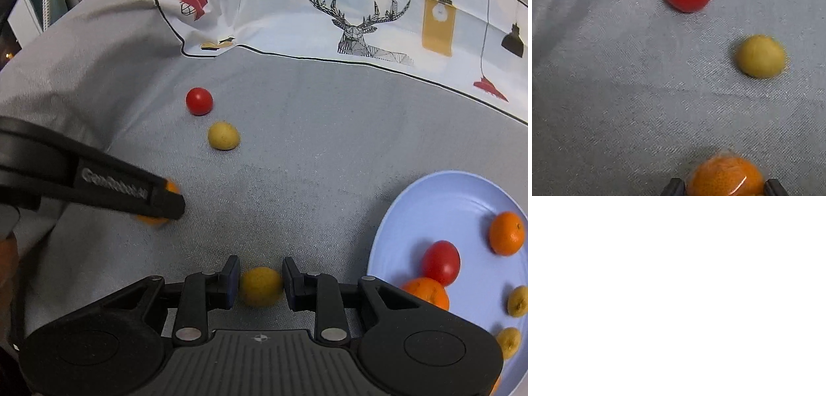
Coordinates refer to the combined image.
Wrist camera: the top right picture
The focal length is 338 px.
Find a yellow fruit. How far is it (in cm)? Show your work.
Position in the image: (761, 61)
Edge pixels: (739, 48), (784, 65)
Span in the image = √((784 - 739)² + (65 - 48)²) = 48 px
True span ≈ 3.0 cm
Distance = focal length · true span / span in the image = 338 · 3.0 / 48 = 21.1 cm
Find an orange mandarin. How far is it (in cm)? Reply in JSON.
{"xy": [725, 192], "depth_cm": 14.2}
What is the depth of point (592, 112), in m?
0.193
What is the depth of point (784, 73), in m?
0.222
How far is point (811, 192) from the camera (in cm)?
19.5
